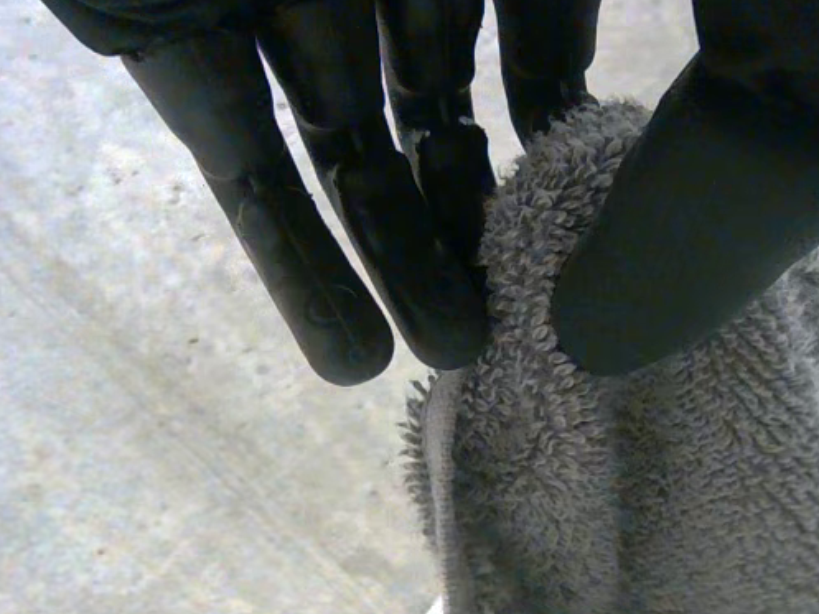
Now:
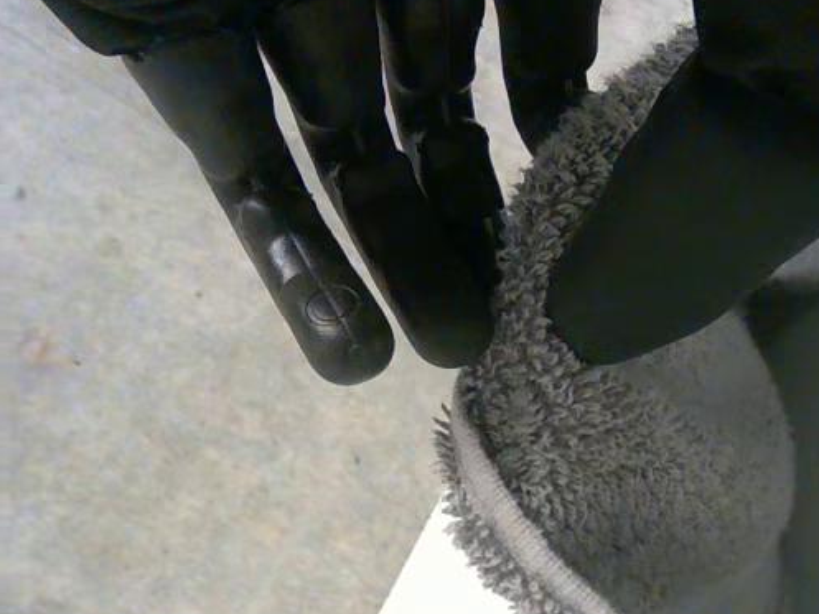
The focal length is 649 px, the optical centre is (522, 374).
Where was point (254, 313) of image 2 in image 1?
[150, 579]
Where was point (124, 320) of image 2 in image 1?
[13, 567]
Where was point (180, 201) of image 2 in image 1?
[117, 460]
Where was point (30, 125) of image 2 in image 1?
[2, 369]
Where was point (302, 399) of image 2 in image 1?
out of view
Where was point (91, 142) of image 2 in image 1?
[54, 393]
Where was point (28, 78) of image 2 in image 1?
[20, 329]
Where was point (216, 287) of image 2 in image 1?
[122, 547]
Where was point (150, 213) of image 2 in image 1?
[84, 466]
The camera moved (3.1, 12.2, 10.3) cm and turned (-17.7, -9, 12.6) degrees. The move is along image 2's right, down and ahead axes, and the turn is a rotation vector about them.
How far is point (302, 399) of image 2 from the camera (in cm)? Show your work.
Match in image 1: out of view, so can't triangulate
Estimated depth ≈ 66.9 cm
